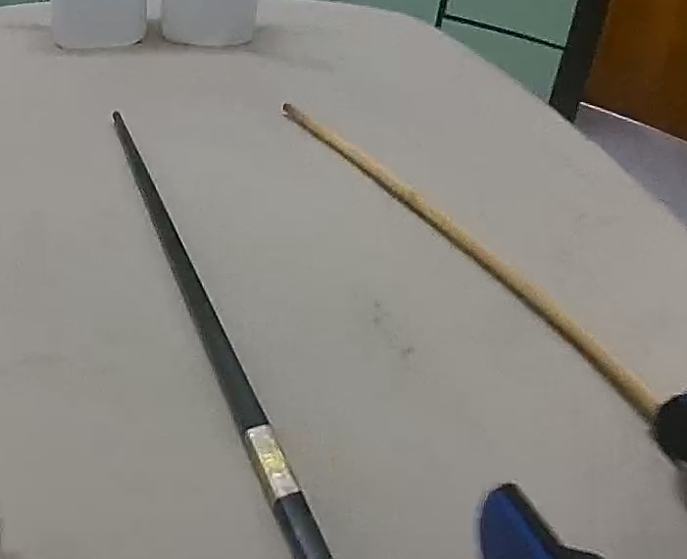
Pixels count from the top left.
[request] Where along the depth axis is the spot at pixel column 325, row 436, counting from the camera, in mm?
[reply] Roughly 154mm from the viewpoint.
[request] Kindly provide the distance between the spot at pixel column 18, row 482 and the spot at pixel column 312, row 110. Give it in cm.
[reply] The distance is about 24.8cm.
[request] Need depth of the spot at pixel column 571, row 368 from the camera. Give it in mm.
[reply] Its depth is about 194mm.
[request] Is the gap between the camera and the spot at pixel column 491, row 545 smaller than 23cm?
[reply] Yes.
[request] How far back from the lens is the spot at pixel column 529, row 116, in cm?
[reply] I'd estimate 38.3cm.
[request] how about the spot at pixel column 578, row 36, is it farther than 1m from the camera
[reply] Yes.
